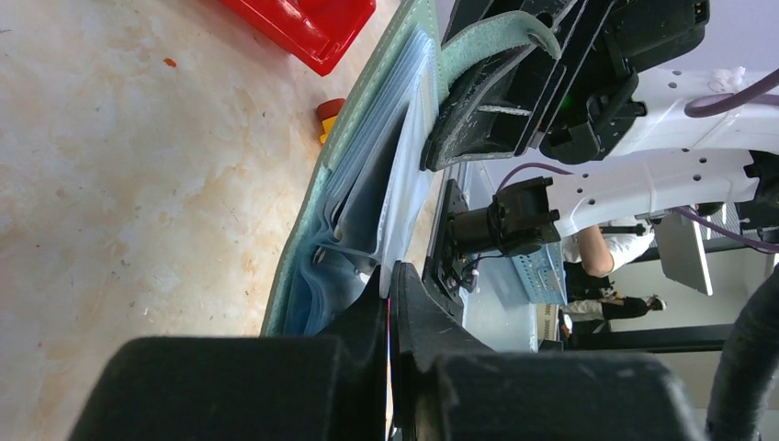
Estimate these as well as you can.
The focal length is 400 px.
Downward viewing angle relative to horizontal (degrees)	27 deg
